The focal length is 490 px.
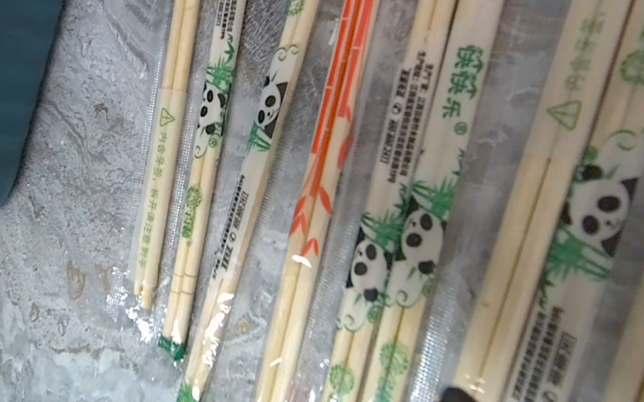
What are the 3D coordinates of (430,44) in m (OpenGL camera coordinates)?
(0.030, 0.043, -0.150)

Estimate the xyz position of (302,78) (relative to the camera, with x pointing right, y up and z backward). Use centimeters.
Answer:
(-0.8, 4.0, -17.1)

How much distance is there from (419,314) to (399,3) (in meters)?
0.087

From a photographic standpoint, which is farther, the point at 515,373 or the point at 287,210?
the point at 287,210

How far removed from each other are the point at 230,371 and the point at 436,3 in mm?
134

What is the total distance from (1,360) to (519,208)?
0.798ft

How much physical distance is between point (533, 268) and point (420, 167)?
3.6 centimetres

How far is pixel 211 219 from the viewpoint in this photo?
184 mm

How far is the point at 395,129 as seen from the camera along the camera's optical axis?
6.06 inches

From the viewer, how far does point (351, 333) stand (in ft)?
0.527

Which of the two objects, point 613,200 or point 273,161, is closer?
point 613,200

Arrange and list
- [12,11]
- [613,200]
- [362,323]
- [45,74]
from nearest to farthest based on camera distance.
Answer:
[613,200] → [362,323] → [12,11] → [45,74]

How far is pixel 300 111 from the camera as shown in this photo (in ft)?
0.561

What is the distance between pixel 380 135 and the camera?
16.1 cm

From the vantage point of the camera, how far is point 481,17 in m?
0.144

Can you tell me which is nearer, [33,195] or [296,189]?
[296,189]

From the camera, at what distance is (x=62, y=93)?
0.213m

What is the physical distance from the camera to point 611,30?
0.135 m

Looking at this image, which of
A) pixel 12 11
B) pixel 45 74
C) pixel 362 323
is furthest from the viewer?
pixel 45 74

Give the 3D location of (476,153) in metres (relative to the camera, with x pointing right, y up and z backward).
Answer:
(0.041, 0.013, -0.151)

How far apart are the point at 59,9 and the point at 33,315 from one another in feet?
0.461

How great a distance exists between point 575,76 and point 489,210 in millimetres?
38

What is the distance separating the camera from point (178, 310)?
0.605ft
